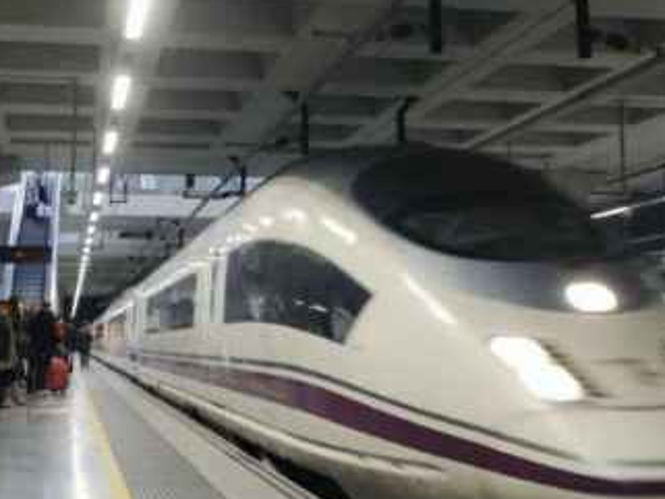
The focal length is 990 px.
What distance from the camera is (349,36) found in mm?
13142

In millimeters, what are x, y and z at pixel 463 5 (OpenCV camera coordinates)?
(1550, -2939, 12166)

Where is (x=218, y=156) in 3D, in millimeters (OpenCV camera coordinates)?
(-2478, -2030, 21467)

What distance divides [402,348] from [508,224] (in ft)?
3.05

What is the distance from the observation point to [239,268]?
822 centimetres

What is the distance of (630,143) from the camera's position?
21.0 metres

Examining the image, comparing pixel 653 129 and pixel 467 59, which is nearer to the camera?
pixel 467 59

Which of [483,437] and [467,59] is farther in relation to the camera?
[467,59]

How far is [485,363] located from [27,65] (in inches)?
462

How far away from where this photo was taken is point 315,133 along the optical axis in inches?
765

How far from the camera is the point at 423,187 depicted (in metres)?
5.66

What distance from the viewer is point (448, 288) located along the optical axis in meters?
4.74

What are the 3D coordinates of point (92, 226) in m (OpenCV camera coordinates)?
(-6.97, -0.66, 28.28)

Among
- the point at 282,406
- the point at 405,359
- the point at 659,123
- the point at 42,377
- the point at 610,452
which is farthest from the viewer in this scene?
the point at 659,123

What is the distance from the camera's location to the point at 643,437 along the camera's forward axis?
4.10 metres

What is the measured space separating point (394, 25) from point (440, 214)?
7429 millimetres

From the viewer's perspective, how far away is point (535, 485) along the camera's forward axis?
411cm

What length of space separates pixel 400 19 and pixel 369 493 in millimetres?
8465

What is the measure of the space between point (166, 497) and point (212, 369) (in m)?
3.80

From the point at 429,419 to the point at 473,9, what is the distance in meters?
8.77

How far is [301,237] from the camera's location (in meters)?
6.28

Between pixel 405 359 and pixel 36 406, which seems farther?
pixel 36 406

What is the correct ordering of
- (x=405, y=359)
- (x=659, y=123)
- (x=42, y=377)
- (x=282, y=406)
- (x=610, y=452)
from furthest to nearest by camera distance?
(x=659, y=123)
(x=42, y=377)
(x=282, y=406)
(x=405, y=359)
(x=610, y=452)
